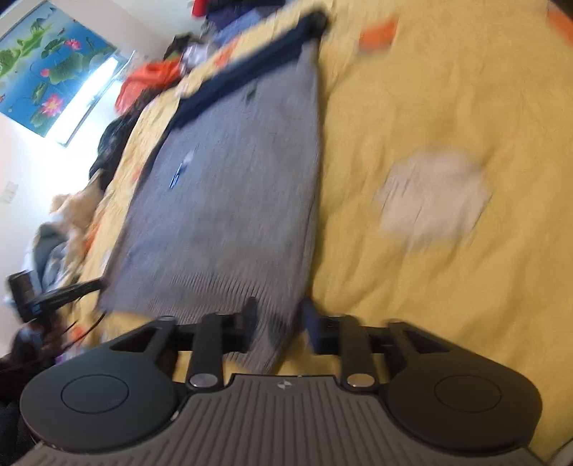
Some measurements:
Question: Now determine: the spot at pixel 306,96 or the spot at pixel 78,172, which is farther from the camera?
Answer: the spot at pixel 78,172

Question: Judging from the image, how far is the spot at pixel 327,51 from the spot at pixel 81,209? [inches] A rough figure will do.
Answer: 39in

Question: What is the true 3D distance from the spot at pixel 425,237 to the spot at pixel 199,297? [inches] A rough figure will do.
Answer: 7in

Question: Tell me the distance from the viewpoint to the spot at pixel 199,297. [inches] A rough figure will do.
Answer: 9in

Question: Checking: how far is the spot at pixel 425,237 from my camera right now? [inches] A rough figure will do.
Answer: 5in

